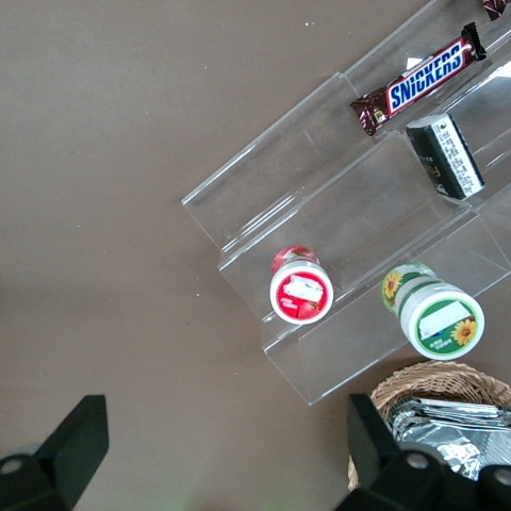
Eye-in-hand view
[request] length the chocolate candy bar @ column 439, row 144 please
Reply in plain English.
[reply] Probably 3.1 inches.
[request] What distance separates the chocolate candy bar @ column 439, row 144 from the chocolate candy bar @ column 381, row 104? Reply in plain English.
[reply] Best guess: 4.2 inches.
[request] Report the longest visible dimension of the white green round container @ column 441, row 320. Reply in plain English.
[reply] Best guess, 3.6 inches.
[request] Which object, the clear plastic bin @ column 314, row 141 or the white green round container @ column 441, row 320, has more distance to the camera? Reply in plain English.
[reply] The clear plastic bin, it's more distant.
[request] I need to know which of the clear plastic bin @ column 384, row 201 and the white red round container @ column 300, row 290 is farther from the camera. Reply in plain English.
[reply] The clear plastic bin is further.
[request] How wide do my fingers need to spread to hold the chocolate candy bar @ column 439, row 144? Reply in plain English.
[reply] Just about 1.6 inches.
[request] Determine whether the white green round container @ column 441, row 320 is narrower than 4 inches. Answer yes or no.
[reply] Yes
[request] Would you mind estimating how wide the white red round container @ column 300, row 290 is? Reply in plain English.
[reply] Just about 2.1 inches.
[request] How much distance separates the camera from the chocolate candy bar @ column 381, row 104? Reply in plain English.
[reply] Approximately 16.9 inches.
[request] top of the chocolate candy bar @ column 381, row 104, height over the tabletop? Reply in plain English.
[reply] It reaches 2.0 inches.
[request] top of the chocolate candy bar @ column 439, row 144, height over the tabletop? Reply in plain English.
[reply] It reaches 5.6 inches.
